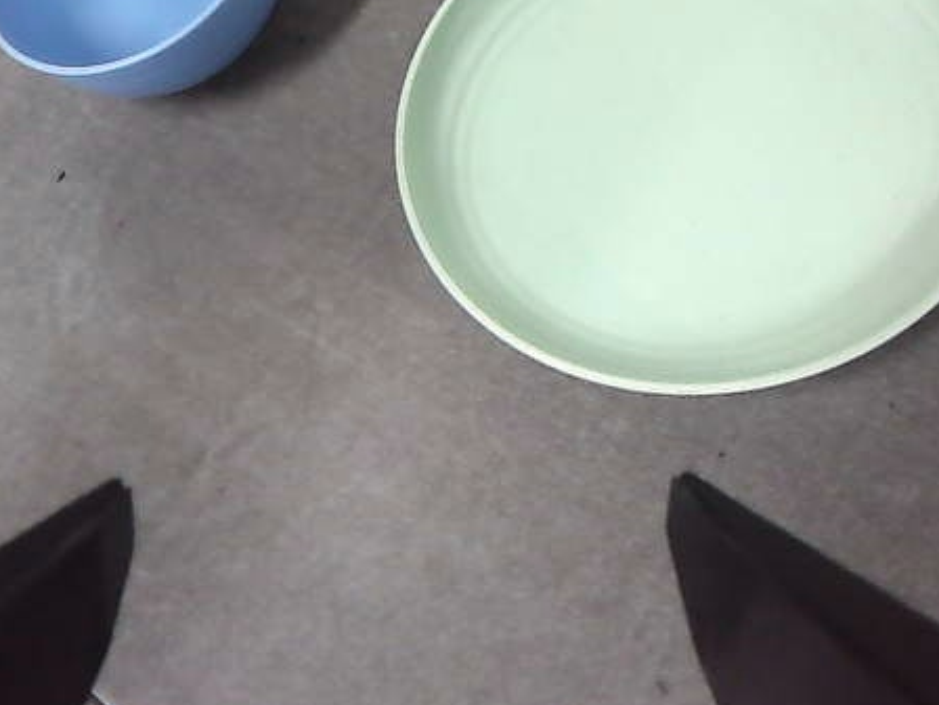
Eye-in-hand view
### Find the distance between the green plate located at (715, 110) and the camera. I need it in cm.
33.6 centimeters

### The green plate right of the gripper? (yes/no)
yes

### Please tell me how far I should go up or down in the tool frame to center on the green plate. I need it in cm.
up: 0.7 centimeters

